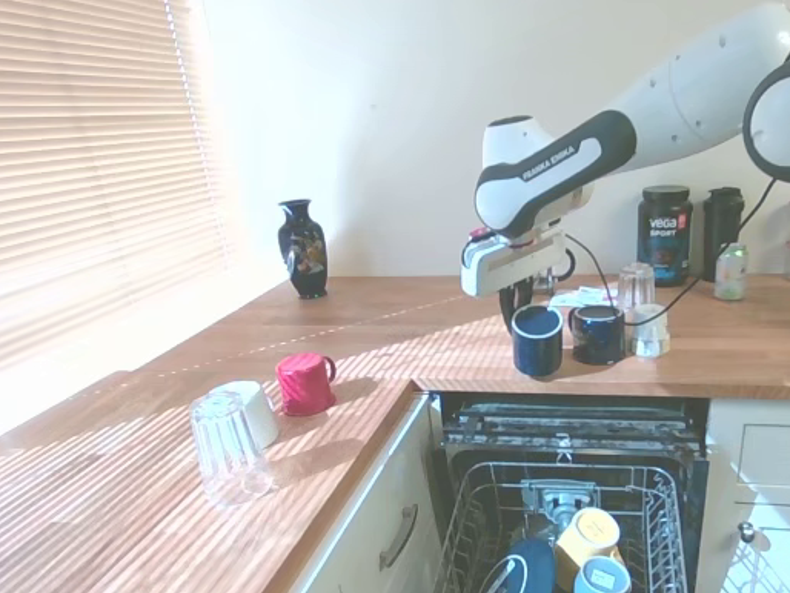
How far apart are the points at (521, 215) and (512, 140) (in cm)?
14.8
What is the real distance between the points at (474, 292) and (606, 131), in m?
0.35
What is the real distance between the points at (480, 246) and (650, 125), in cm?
35.0
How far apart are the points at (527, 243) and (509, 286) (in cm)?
8.0
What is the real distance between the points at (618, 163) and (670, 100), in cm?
8.0
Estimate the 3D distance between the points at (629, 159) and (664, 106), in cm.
6.2
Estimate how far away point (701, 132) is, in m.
0.63
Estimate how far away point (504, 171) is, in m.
0.76
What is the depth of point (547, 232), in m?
0.98
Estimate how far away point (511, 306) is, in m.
1.02
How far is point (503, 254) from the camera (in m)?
0.95
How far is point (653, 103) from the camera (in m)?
0.63
